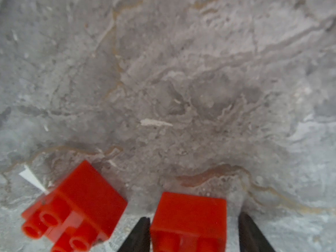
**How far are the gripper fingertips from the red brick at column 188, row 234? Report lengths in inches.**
roughly 0.8 inches

